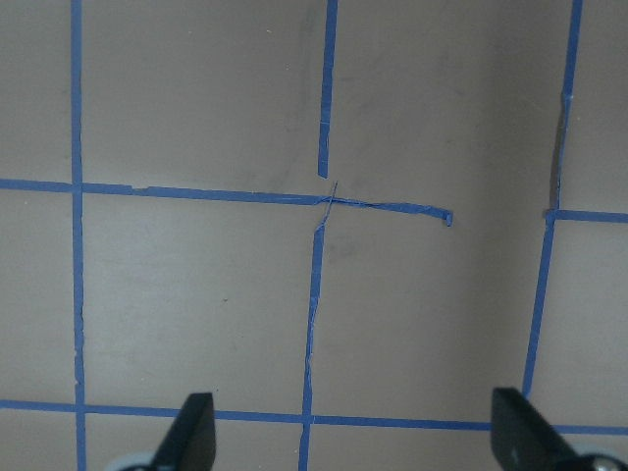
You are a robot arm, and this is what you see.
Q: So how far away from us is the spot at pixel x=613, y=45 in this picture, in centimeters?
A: I'd estimate 44.2 cm.
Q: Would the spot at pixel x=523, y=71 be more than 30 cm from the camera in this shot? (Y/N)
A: Y.
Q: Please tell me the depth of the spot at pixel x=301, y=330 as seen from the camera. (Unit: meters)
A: Depth: 0.481 m.
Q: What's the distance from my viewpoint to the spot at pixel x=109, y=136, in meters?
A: About 0.448 m.
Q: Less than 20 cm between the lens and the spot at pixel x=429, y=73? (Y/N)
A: N.
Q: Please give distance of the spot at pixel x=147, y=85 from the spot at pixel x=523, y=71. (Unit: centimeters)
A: Just about 36.6 cm.
